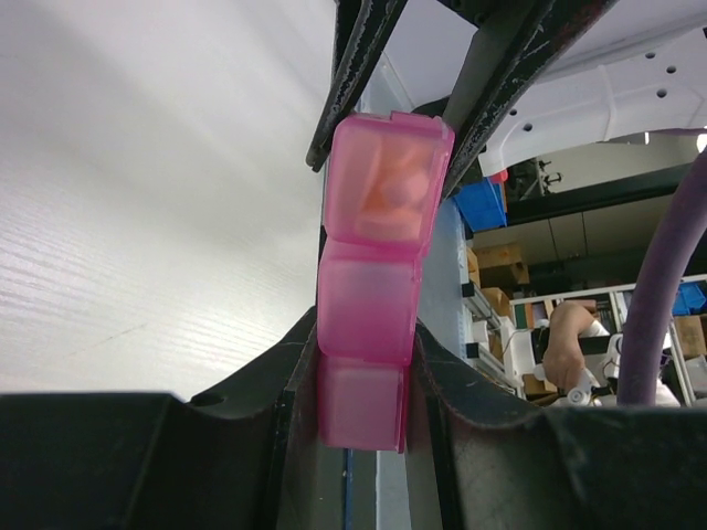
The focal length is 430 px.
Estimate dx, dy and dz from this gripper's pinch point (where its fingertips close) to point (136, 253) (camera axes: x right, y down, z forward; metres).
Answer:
(-0.124, -0.026, 0.087)

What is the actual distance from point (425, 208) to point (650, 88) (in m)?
0.361

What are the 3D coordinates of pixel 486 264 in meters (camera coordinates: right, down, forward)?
(1.232, -0.012, 4.173)

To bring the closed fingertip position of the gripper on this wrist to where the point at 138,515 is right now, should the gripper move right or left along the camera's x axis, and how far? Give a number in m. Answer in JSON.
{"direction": "left", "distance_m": 0.017}

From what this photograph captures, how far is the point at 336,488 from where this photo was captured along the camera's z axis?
36.6cm

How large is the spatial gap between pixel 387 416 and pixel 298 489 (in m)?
0.034

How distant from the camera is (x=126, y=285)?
0.747 ft

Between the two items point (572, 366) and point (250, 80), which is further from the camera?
point (572, 366)

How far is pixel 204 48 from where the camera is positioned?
0.314 metres

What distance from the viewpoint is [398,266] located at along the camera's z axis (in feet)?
0.318

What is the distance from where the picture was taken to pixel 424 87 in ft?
2.430

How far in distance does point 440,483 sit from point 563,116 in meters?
0.385

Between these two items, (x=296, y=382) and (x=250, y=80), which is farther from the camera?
(x=250, y=80)

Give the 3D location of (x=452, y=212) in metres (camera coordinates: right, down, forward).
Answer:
(0.199, -0.114, 0.923)

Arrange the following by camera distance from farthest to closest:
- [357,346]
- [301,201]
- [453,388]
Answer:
[301,201]
[357,346]
[453,388]

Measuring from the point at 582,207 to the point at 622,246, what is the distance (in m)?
0.654

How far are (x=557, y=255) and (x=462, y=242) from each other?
3.808 meters

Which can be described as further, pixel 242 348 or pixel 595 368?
pixel 595 368

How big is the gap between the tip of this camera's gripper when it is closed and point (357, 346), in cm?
4.7

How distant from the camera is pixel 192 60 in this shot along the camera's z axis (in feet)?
0.988

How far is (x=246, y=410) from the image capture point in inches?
2.65

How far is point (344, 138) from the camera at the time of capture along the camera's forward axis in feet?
0.296

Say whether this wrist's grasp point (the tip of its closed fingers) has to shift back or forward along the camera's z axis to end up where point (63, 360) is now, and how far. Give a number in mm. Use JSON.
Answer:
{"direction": "forward", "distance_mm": 44}

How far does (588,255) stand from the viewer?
4282 mm

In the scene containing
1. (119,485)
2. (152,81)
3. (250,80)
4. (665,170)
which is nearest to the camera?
(119,485)

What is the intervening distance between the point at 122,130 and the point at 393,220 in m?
0.214

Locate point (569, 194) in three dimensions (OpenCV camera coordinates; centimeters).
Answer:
(193.2, -65.1, 394.4)
